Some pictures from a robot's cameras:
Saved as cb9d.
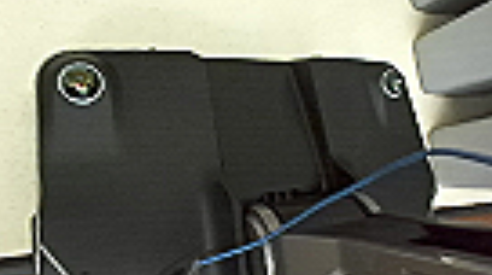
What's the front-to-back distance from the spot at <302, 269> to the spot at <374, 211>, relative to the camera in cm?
Close to 8cm.

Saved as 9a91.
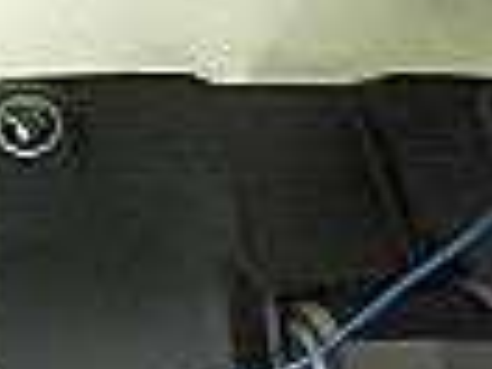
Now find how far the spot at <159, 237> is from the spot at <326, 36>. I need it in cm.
Around 59cm, point to point.

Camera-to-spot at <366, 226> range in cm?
I'd estimate 52cm.

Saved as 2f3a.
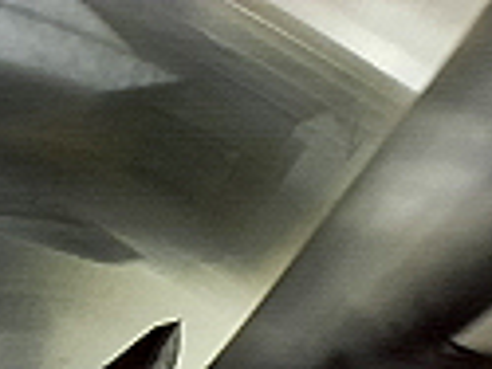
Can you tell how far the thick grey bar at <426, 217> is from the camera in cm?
The depth is 9cm.

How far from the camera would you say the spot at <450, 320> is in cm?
Maybe 10cm.

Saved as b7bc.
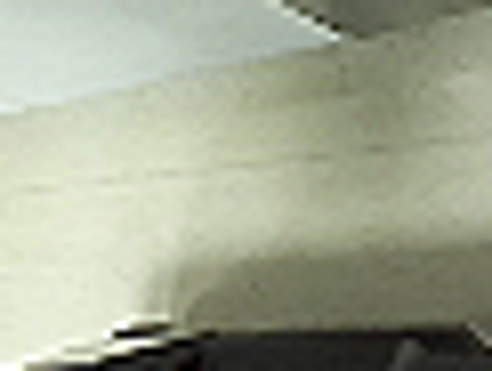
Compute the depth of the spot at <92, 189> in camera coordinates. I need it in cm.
Maybe 103cm.

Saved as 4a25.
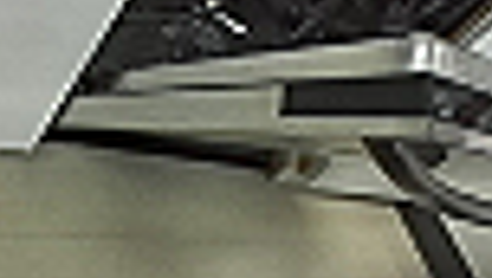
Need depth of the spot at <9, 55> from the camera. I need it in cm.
I'd estimate 74cm.

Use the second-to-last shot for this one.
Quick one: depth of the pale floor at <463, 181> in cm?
The depth is 73cm.

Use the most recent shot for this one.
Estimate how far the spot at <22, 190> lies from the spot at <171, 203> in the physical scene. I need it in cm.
It's about 31cm.

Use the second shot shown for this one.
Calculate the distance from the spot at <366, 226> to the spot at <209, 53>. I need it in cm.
43cm

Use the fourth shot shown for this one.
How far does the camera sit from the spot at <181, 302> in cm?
Close to 92cm.

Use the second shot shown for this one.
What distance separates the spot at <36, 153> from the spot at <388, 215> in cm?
Close to 35cm.

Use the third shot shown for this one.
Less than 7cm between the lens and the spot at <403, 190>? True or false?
False.

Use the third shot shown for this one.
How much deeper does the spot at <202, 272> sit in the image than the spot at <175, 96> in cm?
by 4cm

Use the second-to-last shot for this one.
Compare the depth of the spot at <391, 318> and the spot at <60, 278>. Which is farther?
The spot at <60, 278>, by depth.

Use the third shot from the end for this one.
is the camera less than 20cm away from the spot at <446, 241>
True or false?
True.

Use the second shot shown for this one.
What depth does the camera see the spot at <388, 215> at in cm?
Roughly 54cm.

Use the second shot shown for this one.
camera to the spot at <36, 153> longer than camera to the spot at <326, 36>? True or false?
False.

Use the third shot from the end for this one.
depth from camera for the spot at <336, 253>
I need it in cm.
Around 11cm.

